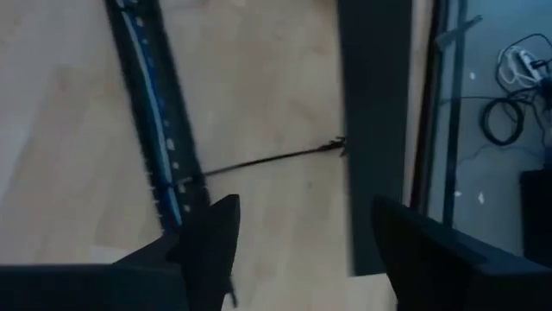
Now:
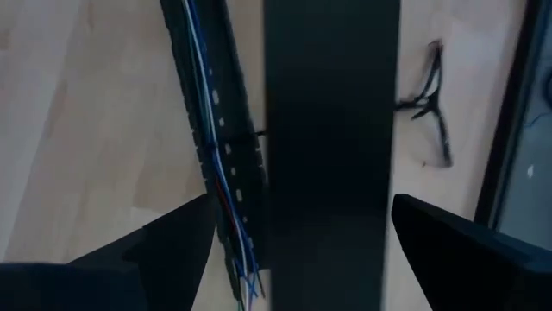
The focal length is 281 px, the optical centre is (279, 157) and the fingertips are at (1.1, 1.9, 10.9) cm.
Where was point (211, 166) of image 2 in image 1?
[166, 204]
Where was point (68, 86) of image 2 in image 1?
[36, 140]
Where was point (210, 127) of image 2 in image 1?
[164, 171]
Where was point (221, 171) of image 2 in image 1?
[175, 207]
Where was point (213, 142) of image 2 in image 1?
[168, 183]
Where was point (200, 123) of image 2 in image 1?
[156, 167]
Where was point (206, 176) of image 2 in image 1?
[161, 213]
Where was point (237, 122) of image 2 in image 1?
[188, 165]
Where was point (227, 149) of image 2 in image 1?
[181, 189]
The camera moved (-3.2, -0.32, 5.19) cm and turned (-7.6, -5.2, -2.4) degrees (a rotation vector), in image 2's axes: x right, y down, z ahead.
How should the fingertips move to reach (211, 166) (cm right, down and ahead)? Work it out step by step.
Same point in image 1: (166, 204)
Lens distortion: small, but there's too little parallax to triangulate reliably
Depth by eye ≈ 26.6 cm
Right of the camera = (x - centre x) × depth / focal length = (211 - 279) × 26.6 / 281 = -6.4 cm
Down from the camera = (y - centre y) × depth / focal length = (166 - 157) × 26.6 / 281 = 0.9 cm
Offset = (right, down, depth) - fingertips = (-6.4, 0.9, 26.6) - (1.1, 1.9, 10.9) = (-7.5, -1.0, 15.7) cm
Would closing now pinch that exact spot? no
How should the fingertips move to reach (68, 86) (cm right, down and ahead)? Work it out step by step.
Same point in image 1: (36, 140)
Lens distortion: small
With the camera's turn undone = (36, 140) rotated by (7.6, 5.2, 2.4) degrees = (75, 95)
Disparity in y = 95 - 86 = 9 px, too small to triangulate
Depth by eye ≈ 24.6 cm
Right of the camera ≈ -18.8 cm
Down from the camera ≈ -6.2 cm
Offset = (right, down, depth) - fingertips = (-18.8, -6.2, 24.6) - (1.1, 1.9, 10.9) = (-19.9, -8.1, 13.7) cm
Would closing now pinch that exact spot? no
